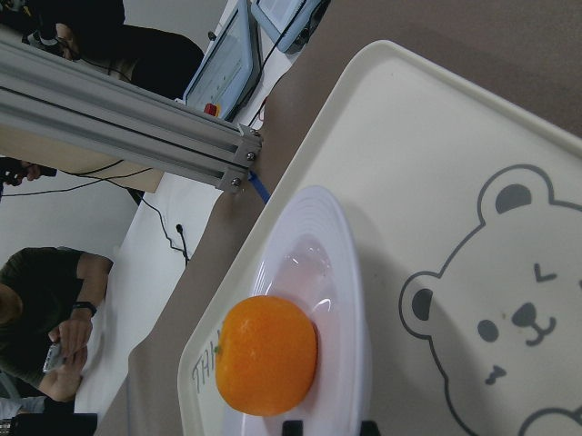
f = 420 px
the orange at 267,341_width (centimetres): 5
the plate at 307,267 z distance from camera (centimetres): 22
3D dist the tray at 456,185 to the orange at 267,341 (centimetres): 13
